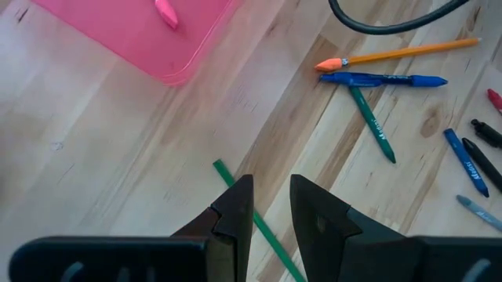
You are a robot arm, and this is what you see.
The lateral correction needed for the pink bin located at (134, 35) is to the left.
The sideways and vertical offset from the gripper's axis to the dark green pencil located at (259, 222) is 0.5cm to the left and 9.1cm down.
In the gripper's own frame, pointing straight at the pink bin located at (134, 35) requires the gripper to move up.
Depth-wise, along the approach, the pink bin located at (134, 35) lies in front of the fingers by 13.6cm.
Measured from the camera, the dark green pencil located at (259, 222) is 23.1cm away.
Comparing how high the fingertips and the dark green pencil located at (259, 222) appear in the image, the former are higher.
